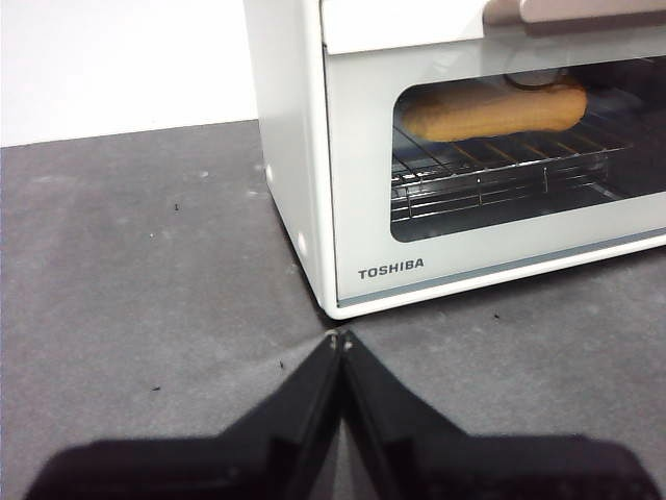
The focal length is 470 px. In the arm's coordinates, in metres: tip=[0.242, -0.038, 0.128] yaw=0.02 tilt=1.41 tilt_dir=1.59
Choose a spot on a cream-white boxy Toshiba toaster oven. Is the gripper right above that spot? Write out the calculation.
Cream-white boxy Toshiba toaster oven: at (303, 156)
Spot straight below the gripper: below the image
Offset right in the image: about -0.019 m
Offset up in the image: about 0.139 m
Image right, in the arm's axes = (cos(yaw), sin(yaw)) = (cos(0.02), sin(0.02)) = (1.000, 0.020)
Image up, in the arm's axes = (-sin(yaw), cos(yaw)) = (-0.020, 1.000)
Move = offset right * image right + offset up * image up = -0.019 * (1.000, 0.020) + 0.139 * (-0.020, 1.000) = (-0.022, 0.139) m
Target = tip + move = (0.242, -0.038) + (-0.022, 0.139) = (0.220, 0.101) m
Distance to move = sqrt((-0.022)^2 + 0.139^2) = 0.141 m
Lined up (within 0.02 m)? 0.141 >= 0.02, so no
